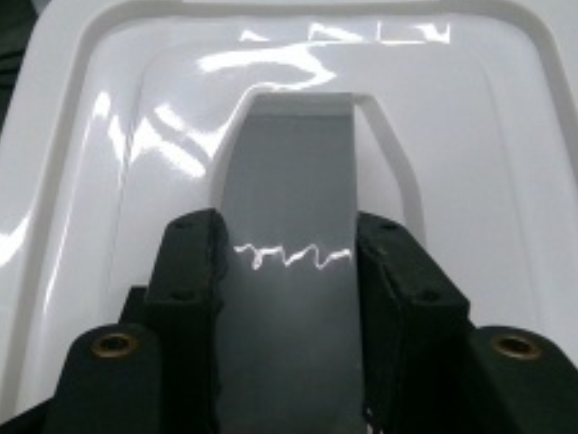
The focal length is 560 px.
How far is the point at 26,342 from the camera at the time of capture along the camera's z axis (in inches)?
4.21

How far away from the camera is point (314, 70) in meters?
0.164

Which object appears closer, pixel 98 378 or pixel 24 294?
pixel 98 378

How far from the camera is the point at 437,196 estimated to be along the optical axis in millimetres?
134

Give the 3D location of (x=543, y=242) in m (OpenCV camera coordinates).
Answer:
(0.055, 0.006, 0.126)

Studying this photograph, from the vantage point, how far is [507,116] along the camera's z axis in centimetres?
15.1

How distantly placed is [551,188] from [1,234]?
12.5cm

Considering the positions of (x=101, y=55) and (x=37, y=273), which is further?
(x=101, y=55)

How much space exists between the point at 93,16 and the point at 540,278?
0.136 meters

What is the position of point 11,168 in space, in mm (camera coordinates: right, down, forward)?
(-67, -12, 128)

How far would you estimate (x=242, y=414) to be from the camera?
0.259ft

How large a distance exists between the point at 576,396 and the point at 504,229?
68 millimetres

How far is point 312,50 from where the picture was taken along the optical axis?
0.167 metres

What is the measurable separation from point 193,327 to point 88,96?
102mm

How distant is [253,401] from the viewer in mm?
79

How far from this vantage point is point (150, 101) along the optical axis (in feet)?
0.497

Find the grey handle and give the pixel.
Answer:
(289, 199)
